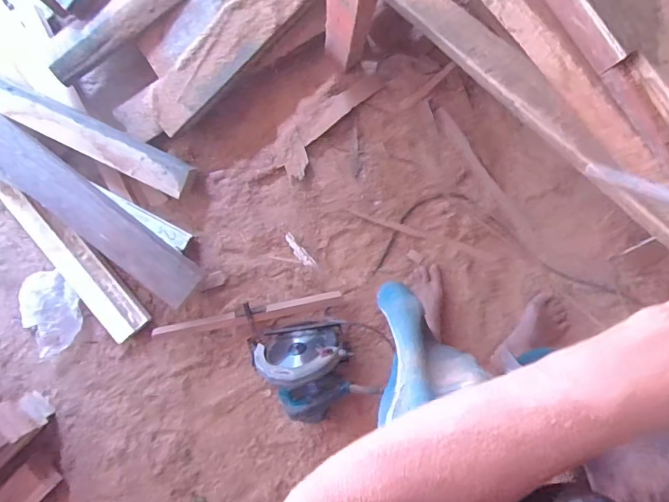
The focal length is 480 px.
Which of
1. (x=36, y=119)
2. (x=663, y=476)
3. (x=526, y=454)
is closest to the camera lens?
(x=526, y=454)

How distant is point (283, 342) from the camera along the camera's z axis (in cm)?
114.6

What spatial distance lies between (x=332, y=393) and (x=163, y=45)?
0.890 meters

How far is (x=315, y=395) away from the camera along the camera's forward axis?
3.882ft

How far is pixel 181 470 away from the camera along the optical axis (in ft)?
4.064

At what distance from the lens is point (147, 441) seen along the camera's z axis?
4.148 ft

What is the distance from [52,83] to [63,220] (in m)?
0.310

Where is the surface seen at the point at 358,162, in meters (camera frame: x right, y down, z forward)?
(0.057, -0.213, 1.147)

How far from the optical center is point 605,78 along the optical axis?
41.0cm

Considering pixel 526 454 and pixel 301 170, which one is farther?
pixel 301 170

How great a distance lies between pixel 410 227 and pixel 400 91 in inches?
12.58

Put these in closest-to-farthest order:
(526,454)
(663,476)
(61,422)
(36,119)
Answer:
(526,454), (663,476), (36,119), (61,422)

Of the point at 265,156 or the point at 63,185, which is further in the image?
the point at 265,156

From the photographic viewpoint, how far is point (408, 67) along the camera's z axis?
1.051m

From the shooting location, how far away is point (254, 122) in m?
1.204

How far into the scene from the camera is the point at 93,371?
47.66 inches

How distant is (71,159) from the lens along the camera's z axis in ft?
3.453

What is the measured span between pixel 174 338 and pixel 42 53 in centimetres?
73.6

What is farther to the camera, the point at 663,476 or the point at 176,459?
the point at 176,459

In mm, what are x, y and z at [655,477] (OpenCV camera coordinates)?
(214, 151, 321)

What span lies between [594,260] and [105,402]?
126.9 centimetres

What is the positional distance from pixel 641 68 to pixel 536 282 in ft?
2.766

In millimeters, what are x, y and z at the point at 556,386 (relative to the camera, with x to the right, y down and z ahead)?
(120, 73, 260)
